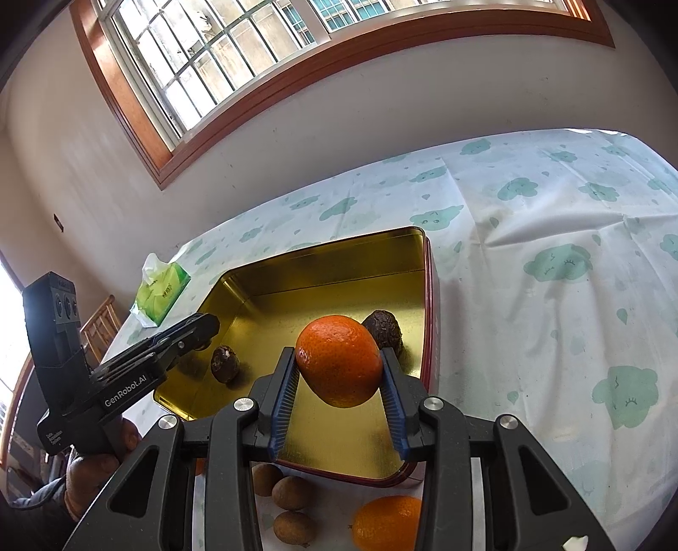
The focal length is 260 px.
As the crow flies, the surface at (355, 83) to the surface at (407, 275) is 49.9 cm.
From the viewpoint of this photo, the surface at (407, 350) is 17.9 cm away.
Relative to the camera, the surface at (520, 313) sits at a depth of 15.2 cm.
The camera's distance to the surface at (355, 83) comes out to 45.0 cm.
Measured from the camera, the surface at (424, 410) is 7.4 cm away.
